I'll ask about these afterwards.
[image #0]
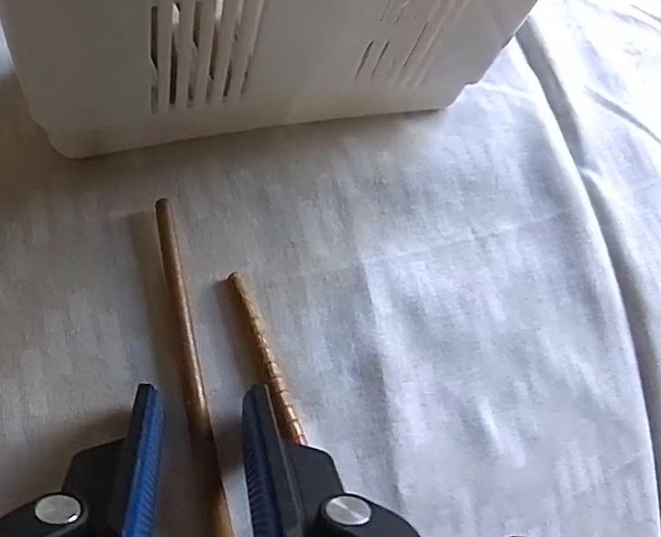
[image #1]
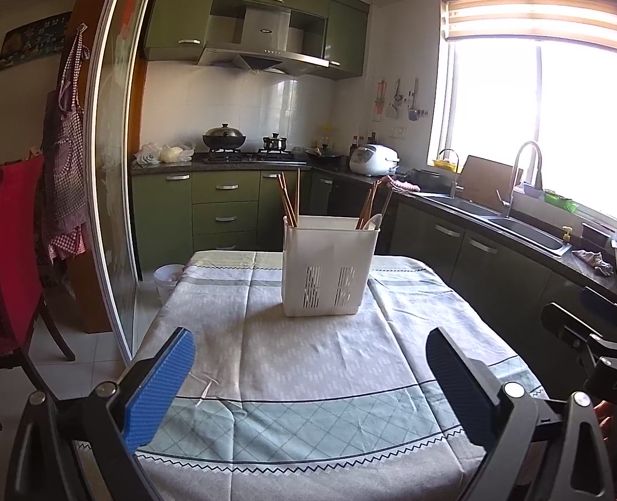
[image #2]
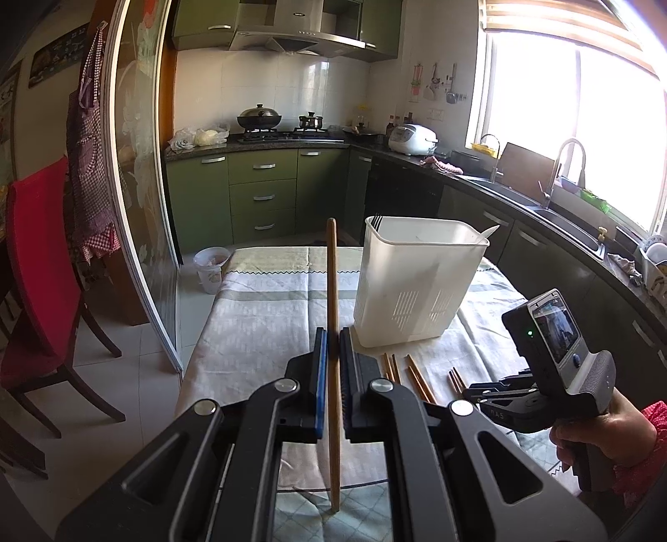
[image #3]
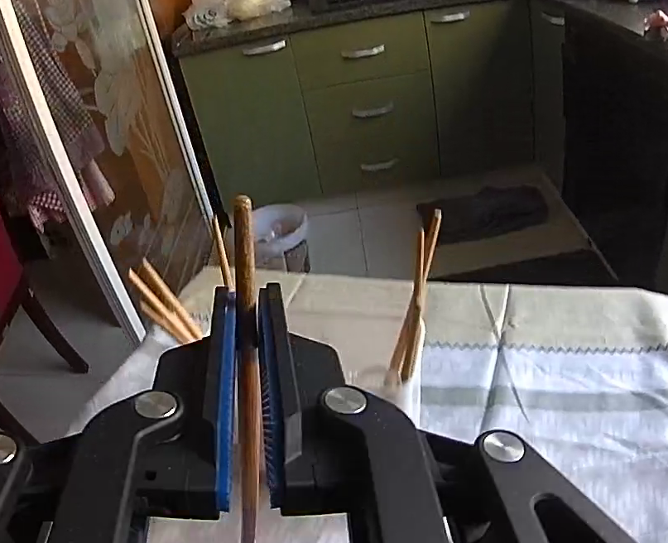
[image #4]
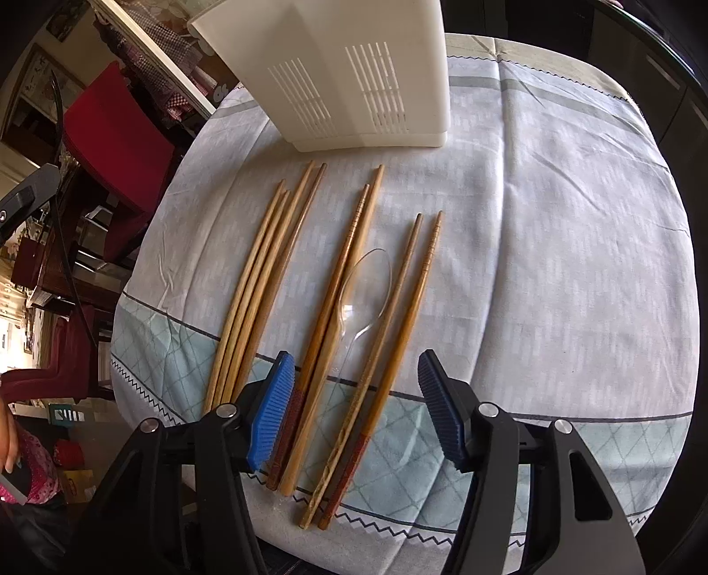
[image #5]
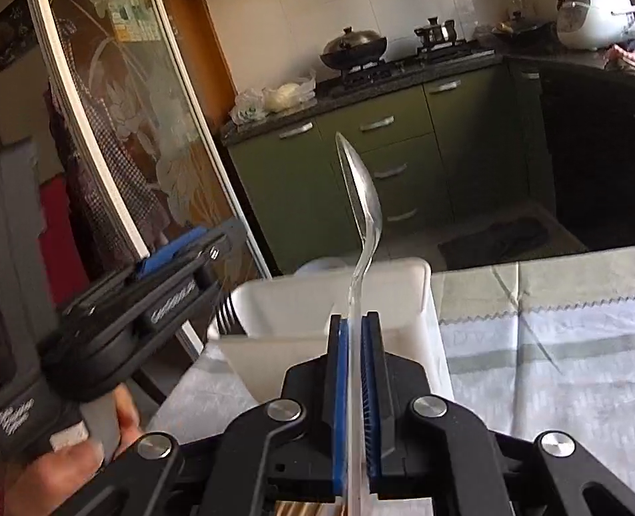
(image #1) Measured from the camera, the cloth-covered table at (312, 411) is 11.4 inches away.
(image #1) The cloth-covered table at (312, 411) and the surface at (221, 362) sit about 5.5 inches from each other.
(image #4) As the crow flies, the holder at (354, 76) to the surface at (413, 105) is 1.7 inches.
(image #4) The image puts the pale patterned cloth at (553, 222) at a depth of 5.5 inches.
